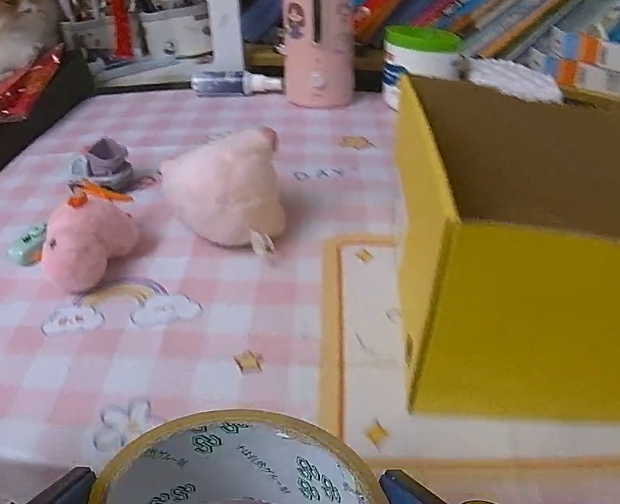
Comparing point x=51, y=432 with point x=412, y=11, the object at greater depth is point x=412, y=11.
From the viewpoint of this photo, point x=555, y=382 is 25.1 cm away.
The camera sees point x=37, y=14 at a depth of 64.9 cm.
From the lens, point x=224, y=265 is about 37.8 cm away.
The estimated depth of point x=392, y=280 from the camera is 36.8 cm.
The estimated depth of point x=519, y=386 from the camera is 25.6 cm.
